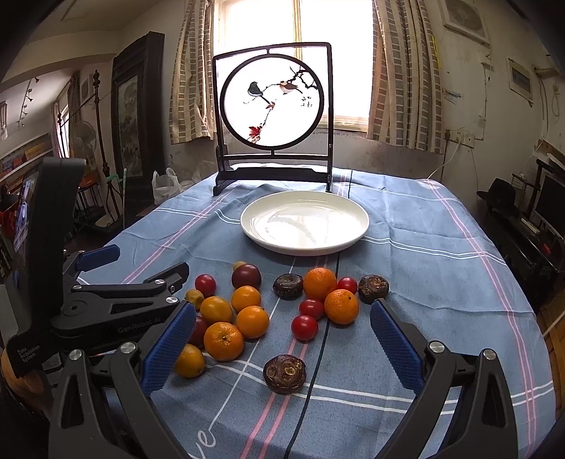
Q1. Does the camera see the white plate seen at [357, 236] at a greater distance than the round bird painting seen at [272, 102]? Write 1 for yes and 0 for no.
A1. 0

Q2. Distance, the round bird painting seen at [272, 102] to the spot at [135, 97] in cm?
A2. About 144.1 centimetres.

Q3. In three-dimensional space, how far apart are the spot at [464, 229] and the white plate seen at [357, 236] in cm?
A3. The distance is about 32.9 centimetres.

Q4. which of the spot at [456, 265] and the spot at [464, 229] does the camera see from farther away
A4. I'd go with the spot at [464, 229].

